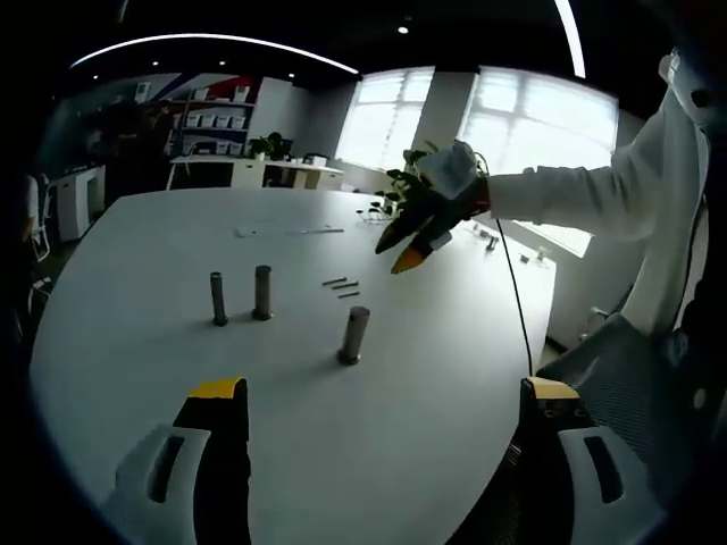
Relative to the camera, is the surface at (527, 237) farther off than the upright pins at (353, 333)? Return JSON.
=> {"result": true}
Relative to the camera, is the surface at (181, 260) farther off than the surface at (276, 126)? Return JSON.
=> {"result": false}
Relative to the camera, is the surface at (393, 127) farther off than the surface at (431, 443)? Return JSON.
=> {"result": true}
